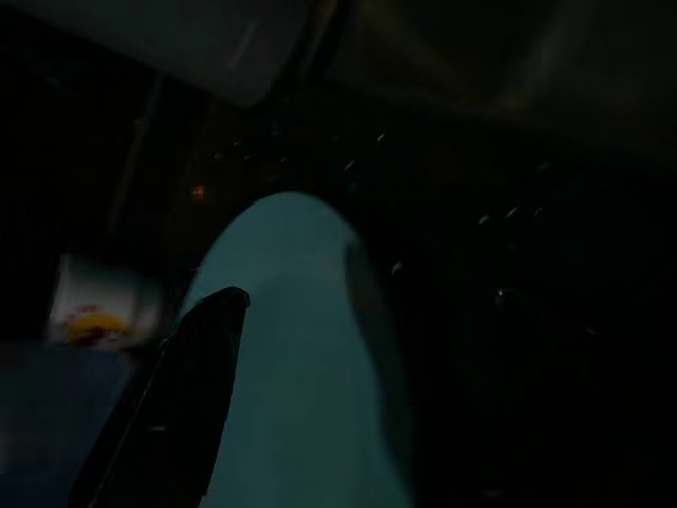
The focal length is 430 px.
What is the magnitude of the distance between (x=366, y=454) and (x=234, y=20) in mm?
255

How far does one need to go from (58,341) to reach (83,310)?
0.03 metres

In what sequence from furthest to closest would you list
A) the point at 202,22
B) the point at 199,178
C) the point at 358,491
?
the point at 199,178 > the point at 202,22 > the point at 358,491

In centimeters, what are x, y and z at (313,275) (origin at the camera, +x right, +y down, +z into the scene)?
(-1.3, 1.1, 19.3)

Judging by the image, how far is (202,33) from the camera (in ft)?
0.86

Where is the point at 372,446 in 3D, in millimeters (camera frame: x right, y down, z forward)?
(10, 62, 136)

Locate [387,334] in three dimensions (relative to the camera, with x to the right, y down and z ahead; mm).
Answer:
(16, 30, 151)

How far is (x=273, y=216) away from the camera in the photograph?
20.2 cm

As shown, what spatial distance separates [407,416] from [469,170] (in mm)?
88

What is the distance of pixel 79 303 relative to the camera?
0.36m

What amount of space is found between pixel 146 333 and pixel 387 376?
30.2 cm

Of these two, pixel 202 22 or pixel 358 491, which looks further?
pixel 202 22

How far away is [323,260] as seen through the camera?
0.619ft

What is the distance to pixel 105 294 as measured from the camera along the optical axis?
372 millimetres

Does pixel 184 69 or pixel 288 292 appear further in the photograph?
pixel 184 69

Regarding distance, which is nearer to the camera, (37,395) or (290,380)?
(290,380)

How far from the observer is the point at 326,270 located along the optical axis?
18.7 cm

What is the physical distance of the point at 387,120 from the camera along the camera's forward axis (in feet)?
0.69

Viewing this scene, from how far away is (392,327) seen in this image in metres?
0.15

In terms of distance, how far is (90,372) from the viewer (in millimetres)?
359

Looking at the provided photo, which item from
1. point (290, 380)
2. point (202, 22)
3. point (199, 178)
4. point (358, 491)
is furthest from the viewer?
point (199, 178)

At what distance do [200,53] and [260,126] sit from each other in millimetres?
80

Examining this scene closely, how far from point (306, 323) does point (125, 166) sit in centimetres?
30.3
